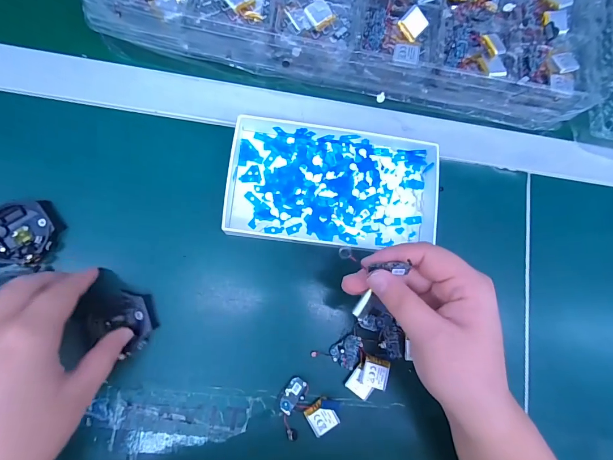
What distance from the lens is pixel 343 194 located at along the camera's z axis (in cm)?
30.3

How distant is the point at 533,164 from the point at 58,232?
0.429 m

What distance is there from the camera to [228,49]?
0.291 metres

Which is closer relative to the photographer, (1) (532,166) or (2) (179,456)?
(2) (179,456)

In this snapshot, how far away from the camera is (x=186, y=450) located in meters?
0.262

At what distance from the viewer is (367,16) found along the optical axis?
0.294m

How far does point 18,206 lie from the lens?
27.1 centimetres

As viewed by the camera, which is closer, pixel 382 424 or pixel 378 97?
pixel 382 424

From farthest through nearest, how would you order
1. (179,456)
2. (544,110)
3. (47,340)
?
(544,110) → (179,456) → (47,340)

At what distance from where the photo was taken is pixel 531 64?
0.302 metres

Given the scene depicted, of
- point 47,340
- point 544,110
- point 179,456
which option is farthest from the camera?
point 544,110

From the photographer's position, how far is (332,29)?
30.0 cm

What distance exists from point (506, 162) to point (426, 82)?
0.112 m

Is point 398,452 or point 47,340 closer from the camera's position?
point 47,340

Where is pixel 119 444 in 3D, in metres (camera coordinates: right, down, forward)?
(-0.141, 0.162, 0.258)

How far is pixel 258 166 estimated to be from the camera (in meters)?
0.301

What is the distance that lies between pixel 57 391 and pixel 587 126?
1.567 ft

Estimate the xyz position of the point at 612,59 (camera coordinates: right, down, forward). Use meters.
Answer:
(0.309, -0.172, 0.346)

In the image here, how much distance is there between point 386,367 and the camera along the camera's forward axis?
0.920ft

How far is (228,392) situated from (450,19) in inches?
14.37

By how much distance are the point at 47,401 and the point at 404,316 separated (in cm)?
20.9

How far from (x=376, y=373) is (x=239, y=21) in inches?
12.30

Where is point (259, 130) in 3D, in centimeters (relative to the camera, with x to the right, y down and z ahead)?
(-4.2, -8.9, 30.6)
